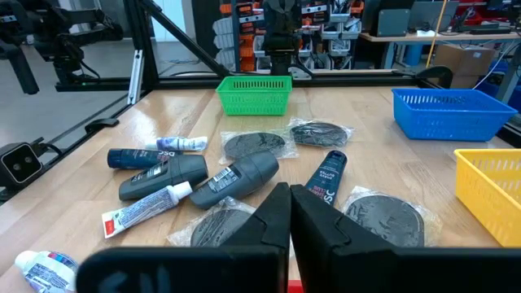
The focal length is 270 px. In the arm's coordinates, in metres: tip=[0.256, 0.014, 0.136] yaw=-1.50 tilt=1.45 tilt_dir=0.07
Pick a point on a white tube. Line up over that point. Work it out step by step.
White tube: at (146, 207)
Spot straight below the gripper: below the image
Error right in the image: about -0.142 m
Error up in the image: about 0.139 m
Image right, in the arm's axes = (cos(yaw), sin(yaw)) = (cos(-1.50), sin(-1.50)) = (0.071, -0.997)
Image up, in the arm's axes = (-sin(yaw), cos(yaw)) = (0.997, 0.071)
Move = error right * image right + error up * image up = -0.142 * (0.071, -0.997) + 0.139 * (0.997, 0.071) = (0.129, 0.151) m
Target = tip + move = (0.256, 0.014) + (0.129, 0.151) = (0.385, 0.165) m
Length of the move = sqrt(0.129^2 + 0.151^2) = 0.199 m
Lined up to begin with (within 0.02 m)? 0.199 >= 0.02, so no
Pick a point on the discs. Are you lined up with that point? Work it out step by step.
Discs: at (253, 143)
Spot straight below the gripper: below the image
Error right in the image: about -0.029 m
Error up in the image: about 0.294 m
Image right, in the arm's axes = (cos(yaw), sin(yaw)) = (cos(-1.50), sin(-1.50)) = (0.071, -0.997)
Image up, in the arm's axes = (-sin(yaw), cos(yaw)) = (0.997, 0.071)
Move = error right * image right + error up * image up = -0.029 * (0.071, -0.997) + 0.294 * (0.997, 0.071) = (0.291, 0.050) m
Target = tip + move = (0.256, 0.014) + (0.291, 0.050) = (0.547, 0.064) m
Length of the move = sqrt(0.291^2 + 0.050^2) = 0.295 m
Lined up (within 0.02 m)? 0.295 >= 0.02, so no
